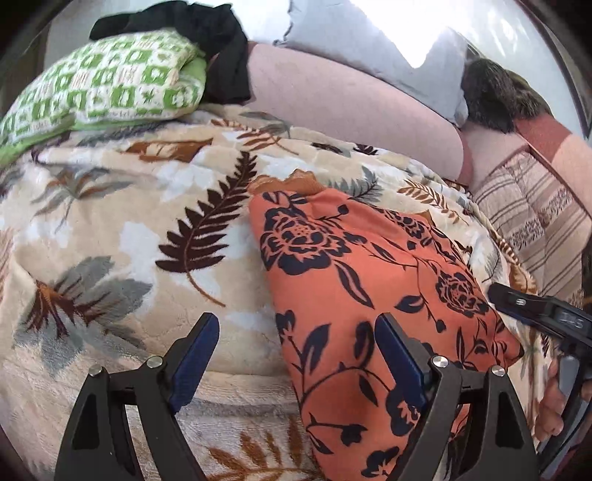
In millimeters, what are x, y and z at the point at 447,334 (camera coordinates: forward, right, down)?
(136, 116, 61)

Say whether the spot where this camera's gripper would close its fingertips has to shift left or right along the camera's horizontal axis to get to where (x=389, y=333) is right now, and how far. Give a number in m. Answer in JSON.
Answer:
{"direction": "right", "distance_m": 0.044}

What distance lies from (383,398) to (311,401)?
0.04 meters

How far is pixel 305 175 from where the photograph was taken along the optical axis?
23.5cm

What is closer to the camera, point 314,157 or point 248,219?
point 248,219

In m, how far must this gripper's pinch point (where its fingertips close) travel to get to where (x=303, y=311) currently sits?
0.006

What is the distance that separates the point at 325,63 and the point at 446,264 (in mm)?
502

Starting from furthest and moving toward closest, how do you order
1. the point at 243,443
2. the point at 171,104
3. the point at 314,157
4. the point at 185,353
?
the point at 314,157, the point at 171,104, the point at 243,443, the point at 185,353

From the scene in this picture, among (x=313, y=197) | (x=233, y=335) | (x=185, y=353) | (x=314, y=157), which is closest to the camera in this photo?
(x=185, y=353)

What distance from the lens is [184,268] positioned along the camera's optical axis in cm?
17.7

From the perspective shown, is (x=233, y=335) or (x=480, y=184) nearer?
(x=233, y=335)

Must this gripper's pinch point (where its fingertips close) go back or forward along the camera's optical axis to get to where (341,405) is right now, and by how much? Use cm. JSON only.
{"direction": "back", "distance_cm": 3.0}

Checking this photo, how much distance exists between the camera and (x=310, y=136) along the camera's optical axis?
0.42 metres

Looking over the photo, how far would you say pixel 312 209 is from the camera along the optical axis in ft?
0.69

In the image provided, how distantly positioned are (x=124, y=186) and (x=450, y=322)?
363 millimetres

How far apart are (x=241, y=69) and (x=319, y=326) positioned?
0.48m

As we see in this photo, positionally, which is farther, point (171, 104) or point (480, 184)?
point (480, 184)

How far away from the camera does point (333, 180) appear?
322mm

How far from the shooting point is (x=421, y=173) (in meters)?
0.49

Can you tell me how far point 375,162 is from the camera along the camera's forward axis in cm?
42.7

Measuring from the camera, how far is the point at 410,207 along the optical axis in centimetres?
36.8

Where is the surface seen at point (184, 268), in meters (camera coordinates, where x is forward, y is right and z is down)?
(0.178, -0.094, 0.012)

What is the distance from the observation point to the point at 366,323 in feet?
0.41

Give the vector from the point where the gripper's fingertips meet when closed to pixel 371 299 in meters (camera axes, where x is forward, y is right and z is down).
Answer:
(0.007, 0.049, -0.006)

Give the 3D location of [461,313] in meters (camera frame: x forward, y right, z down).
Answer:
(0.150, 0.141, 0.051)

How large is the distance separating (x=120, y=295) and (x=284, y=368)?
0.14 meters

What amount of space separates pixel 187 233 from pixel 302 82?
0.40 m
